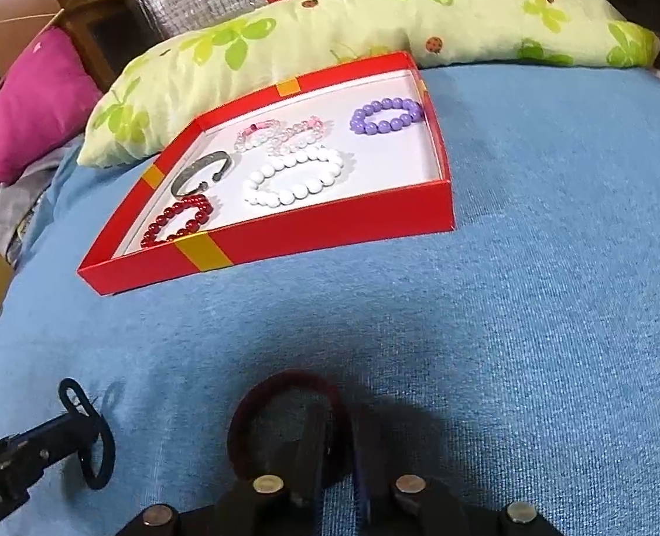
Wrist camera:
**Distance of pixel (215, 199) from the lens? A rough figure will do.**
Approximately 27 cm.

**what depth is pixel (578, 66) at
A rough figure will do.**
30 cm or so.

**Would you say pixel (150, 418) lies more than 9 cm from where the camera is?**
Yes.

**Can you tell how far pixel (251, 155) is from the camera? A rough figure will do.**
Pixel (251, 155) sits about 30 cm away.

